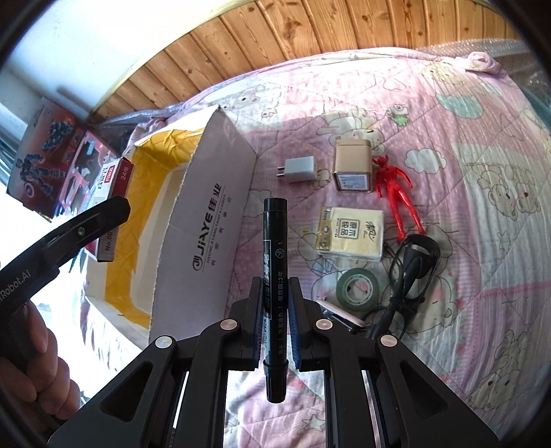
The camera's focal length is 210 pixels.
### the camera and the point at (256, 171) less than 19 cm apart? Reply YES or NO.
NO

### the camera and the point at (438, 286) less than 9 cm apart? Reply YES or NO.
NO

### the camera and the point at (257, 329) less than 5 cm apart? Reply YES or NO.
NO

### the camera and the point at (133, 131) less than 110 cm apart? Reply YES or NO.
YES

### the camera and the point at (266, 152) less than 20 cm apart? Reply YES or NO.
NO

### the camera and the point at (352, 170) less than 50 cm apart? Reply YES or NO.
YES

